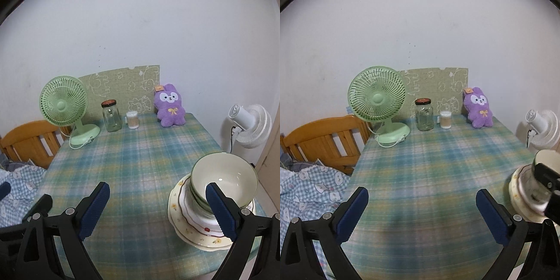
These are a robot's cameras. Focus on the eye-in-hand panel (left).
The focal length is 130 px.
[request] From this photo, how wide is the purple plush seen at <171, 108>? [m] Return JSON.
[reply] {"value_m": 0.122}
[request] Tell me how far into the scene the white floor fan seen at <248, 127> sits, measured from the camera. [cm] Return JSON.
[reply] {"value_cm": 62.7}
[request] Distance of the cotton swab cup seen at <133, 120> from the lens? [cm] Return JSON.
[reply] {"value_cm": 58.6}
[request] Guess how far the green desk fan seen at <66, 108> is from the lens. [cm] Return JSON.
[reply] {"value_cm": 39.1}
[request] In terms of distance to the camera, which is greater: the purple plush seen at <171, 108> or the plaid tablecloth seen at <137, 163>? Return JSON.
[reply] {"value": "purple plush"}
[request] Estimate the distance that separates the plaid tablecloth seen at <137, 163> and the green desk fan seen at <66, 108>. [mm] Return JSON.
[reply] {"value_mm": 340}
